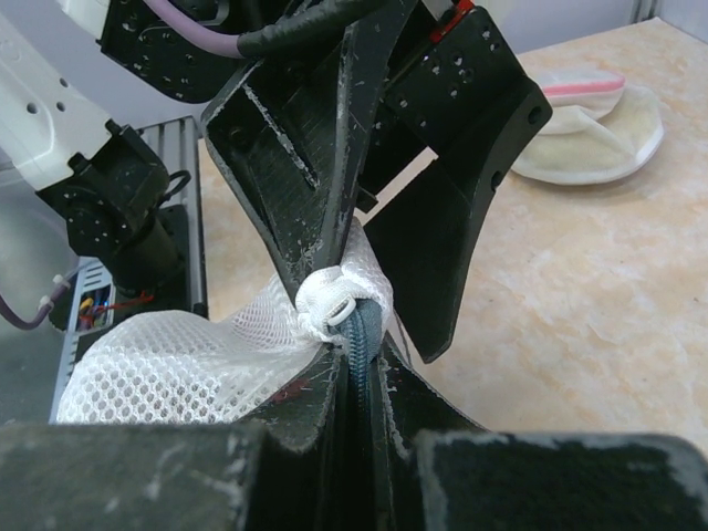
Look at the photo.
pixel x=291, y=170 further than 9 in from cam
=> no
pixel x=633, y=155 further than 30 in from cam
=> no
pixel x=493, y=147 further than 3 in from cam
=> yes
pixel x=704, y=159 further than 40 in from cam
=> no
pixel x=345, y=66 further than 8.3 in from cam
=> no
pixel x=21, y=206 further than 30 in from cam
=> no
